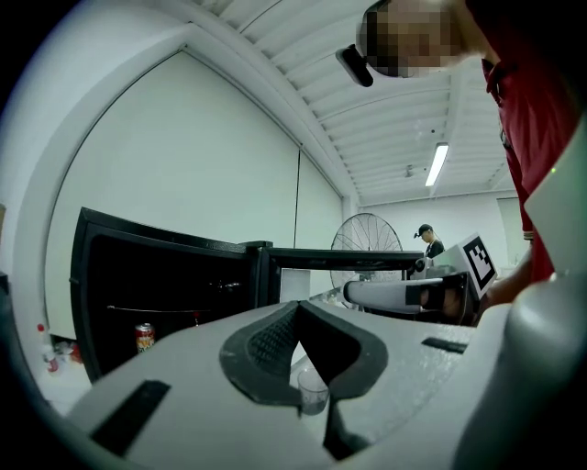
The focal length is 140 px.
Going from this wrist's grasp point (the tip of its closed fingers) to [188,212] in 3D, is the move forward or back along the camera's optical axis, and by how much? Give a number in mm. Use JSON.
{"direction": "forward", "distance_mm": 597}

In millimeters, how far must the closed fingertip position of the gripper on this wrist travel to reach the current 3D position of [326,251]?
190

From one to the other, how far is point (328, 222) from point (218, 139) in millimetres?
2042

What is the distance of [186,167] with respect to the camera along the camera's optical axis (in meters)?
0.687

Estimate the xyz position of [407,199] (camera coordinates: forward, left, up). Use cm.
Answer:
(304.1, -300.0, 92.9)

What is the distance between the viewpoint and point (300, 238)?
1.646 metres

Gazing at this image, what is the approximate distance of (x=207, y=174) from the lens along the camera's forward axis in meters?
0.808

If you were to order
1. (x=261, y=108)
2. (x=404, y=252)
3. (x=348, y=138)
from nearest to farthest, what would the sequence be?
(x=404, y=252) < (x=261, y=108) < (x=348, y=138)

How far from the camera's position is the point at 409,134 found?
1.634 metres

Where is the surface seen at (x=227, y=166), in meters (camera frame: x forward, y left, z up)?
(0.938, 0.514, 0.520)

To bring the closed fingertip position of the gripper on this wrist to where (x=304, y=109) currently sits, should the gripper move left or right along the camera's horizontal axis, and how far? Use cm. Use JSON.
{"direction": "right", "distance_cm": 12.6}

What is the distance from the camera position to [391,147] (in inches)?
78.90

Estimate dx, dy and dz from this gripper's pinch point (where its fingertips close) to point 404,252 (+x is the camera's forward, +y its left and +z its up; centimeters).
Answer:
(16.0, -24.3, 1.1)

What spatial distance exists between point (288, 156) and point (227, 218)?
3.888 ft

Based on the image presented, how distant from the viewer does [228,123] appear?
927 millimetres

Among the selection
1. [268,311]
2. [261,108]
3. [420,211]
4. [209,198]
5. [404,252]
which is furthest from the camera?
[420,211]

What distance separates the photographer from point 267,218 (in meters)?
1.248

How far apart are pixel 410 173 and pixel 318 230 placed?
104.34 inches

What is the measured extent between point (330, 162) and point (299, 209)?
1220 mm

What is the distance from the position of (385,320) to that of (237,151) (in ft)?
4.309

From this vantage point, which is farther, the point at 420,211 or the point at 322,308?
the point at 420,211

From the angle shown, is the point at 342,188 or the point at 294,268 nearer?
the point at 294,268

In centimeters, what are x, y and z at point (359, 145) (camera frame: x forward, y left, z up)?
(214.3, -116.7, 162.6)

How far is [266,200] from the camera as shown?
1.252m

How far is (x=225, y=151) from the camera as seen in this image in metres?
0.913

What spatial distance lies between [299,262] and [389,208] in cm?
417.1
